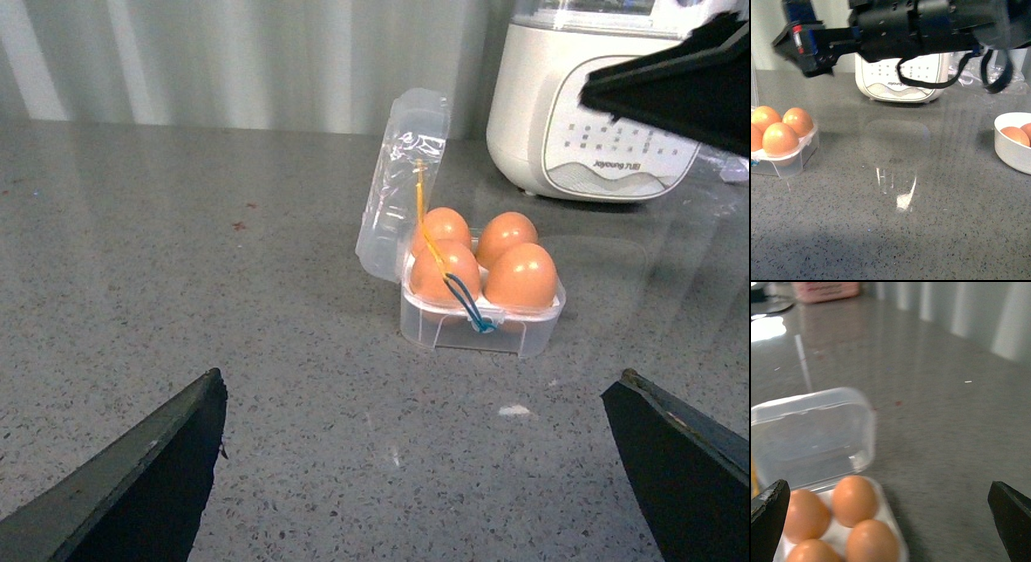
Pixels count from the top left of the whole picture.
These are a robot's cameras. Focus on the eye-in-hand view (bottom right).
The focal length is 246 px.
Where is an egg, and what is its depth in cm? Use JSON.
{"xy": [871, 548], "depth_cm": 16.8}
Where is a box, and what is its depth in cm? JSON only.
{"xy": [892, 527], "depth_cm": 19.5}
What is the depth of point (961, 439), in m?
0.325
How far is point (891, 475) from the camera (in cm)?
28.5
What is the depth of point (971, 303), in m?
0.549
